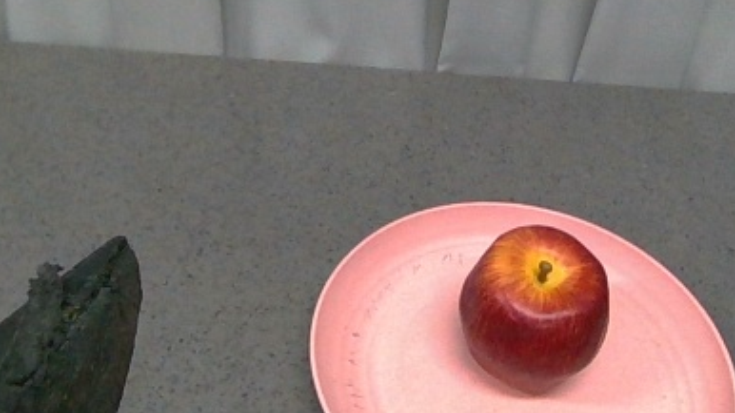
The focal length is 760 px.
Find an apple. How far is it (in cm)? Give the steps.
Location: (536, 305)
Endpoints: (489, 371), (582, 246)
Size in the image = √((582 − 489)² + (371 − 246)²) = 156 px
Physical size ≈ 8.2 cm
Depth = focal length × physical size / size in the image = 760 × 8.2 / 156 = 39.9 cm
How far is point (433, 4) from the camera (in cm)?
68.7
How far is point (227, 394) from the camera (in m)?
0.409
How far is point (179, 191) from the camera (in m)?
0.553
